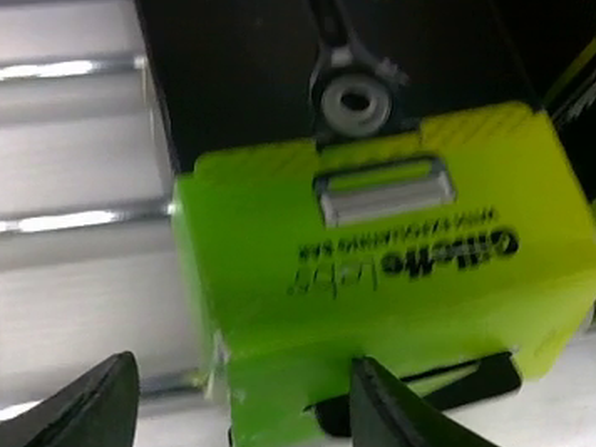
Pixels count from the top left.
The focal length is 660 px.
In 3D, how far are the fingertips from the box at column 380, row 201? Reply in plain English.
The box at column 380, row 201 sits 0.05 m from the gripper's fingertips.
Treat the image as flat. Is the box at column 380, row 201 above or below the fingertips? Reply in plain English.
In the image, the box at column 380, row 201 is above the fingertips.
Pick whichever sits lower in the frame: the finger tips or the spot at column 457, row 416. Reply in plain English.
The spot at column 457, row 416 is lower in the frame.
